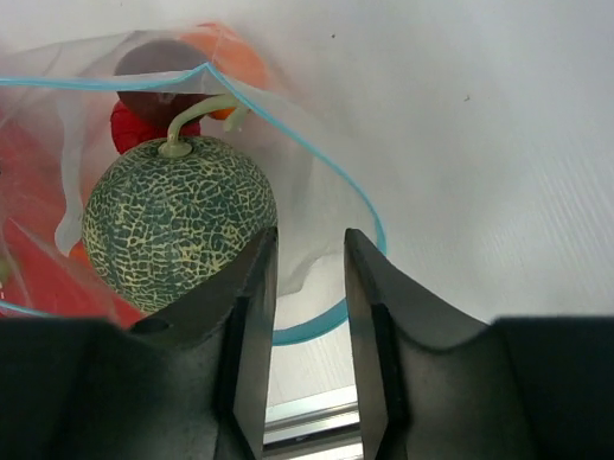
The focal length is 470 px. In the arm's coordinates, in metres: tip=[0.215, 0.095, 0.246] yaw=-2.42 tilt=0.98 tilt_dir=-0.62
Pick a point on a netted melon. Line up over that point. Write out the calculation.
Netted melon: pixel (180, 217)
Going straight down, the gripper lands at: (407, 224)
Offset right in the image: about -0.097 m
Offset up in the image: about 0.007 m
Image right, in the arm's axes = (cos(yaw), sin(yaw)) = (cos(-2.42), sin(-2.42)) = (-0.751, -0.661)
Image up, in the arm's axes = (-sin(yaw), cos(yaw)) = (0.661, -0.751)
Move = offset right * image right + offset up * image up = -0.097 * (-0.751, -0.661) + 0.007 * (0.661, -0.751) = (0.077, 0.059) m
Target = tip + move = (0.215, 0.095) + (0.077, 0.059) = (0.292, 0.154) m
Length of the move = sqrt(0.077^2 + 0.059^2) = 0.097 m
Already lined up (within 0.02 m)? 0.097 >= 0.02, so no
